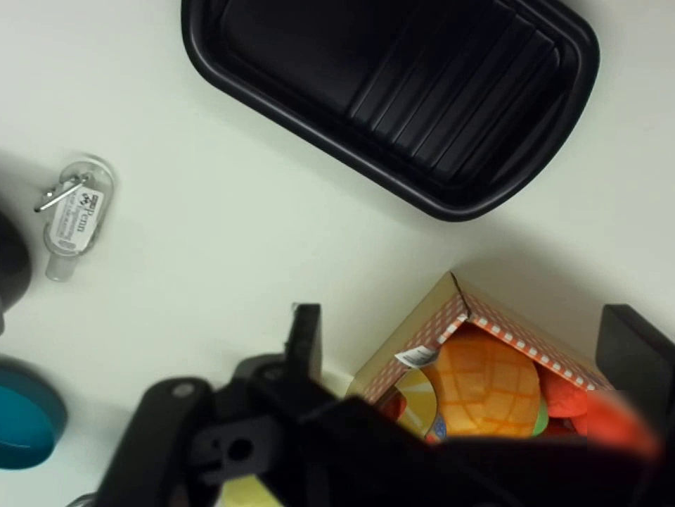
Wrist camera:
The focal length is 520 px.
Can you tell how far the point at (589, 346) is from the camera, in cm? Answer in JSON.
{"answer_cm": 44.6}

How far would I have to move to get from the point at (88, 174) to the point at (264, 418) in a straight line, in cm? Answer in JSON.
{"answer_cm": 33.6}

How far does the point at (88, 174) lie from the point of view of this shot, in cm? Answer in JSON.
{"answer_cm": 38.7}

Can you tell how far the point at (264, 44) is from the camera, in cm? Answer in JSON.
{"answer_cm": 34.5}

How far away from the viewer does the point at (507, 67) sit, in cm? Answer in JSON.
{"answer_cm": 33.9}

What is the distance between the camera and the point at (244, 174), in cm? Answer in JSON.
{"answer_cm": 38.9}

